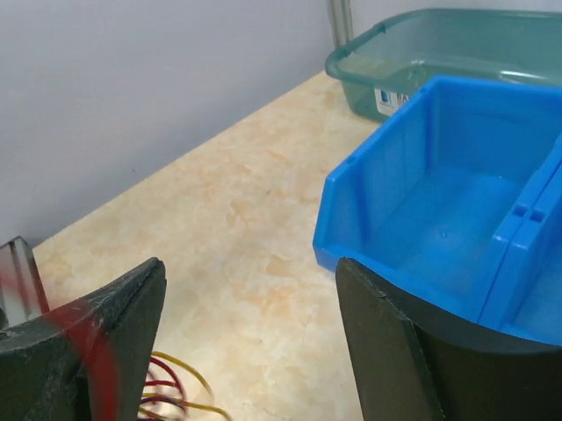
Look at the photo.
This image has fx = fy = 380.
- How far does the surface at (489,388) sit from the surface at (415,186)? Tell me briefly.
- My estimate is 43.3 centimetres.
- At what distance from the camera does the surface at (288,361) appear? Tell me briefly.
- 34.4 centimetres.
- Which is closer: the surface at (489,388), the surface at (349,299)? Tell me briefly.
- It's the surface at (489,388).
